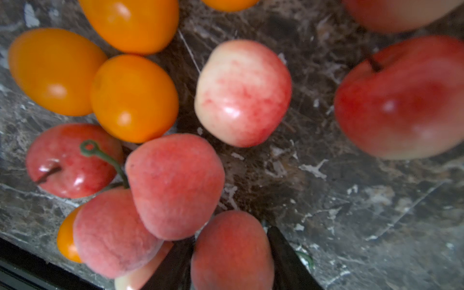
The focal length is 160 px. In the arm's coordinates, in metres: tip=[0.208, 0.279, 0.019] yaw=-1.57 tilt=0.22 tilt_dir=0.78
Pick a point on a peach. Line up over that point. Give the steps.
Peach: at (232, 262)
Spot straight below the gripper: (234, 223)
Offset right in the picture: about 0.004 m
Offset up in the picture: about 0.013 m (measured parallel to the ground, though from here the point appears below the landing spot)
Picture right, in the arm's axes = (cos(yaw), sin(yaw)) = (cos(-1.57), sin(-1.57)) = (0.001, -1.000)
Picture up, in the arm's axes = (-sin(yaw), cos(yaw)) = (1.000, 0.001)
Move = offset right * picture right + offset up * picture up = 0.004 * (0.001, -1.000) + 0.013 * (1.000, 0.001) = (0.013, -0.004) m
Goal = tip + move = (0.208, 0.279) + (0.013, -0.004) = (0.221, 0.275) m
Length of the move = sqrt(0.013^2 + (-0.004)^2) = 0.014 m
Lined up already (within 0.02 m)? 0.014 < 0.02, so yes
